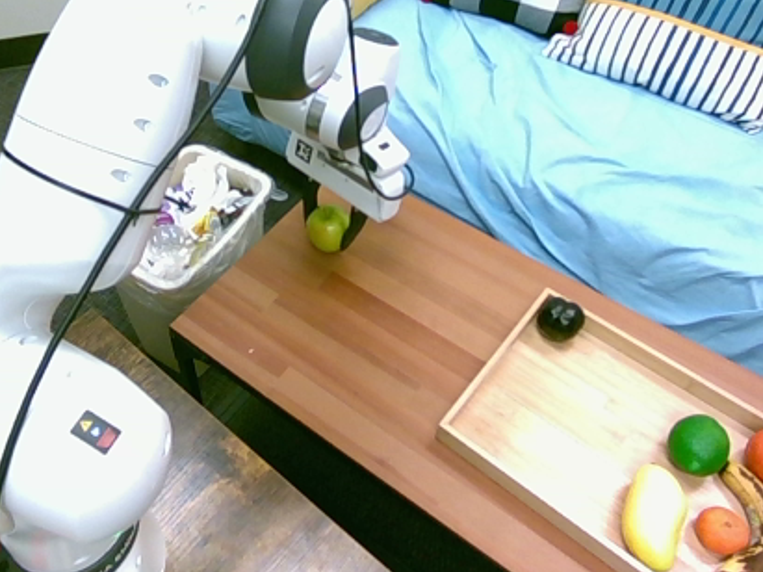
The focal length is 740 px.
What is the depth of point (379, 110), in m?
0.941
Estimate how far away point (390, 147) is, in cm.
103.7
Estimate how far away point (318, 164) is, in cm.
111.6
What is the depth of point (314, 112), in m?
0.920
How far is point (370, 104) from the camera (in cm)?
91.5
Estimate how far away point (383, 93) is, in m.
0.943
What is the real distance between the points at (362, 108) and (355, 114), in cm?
1.2
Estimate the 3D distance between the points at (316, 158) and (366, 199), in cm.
10.5
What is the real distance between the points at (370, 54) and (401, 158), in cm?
16.5
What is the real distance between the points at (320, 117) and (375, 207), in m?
0.200
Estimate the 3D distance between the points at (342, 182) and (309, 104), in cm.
20.3
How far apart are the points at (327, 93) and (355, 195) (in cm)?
21.6
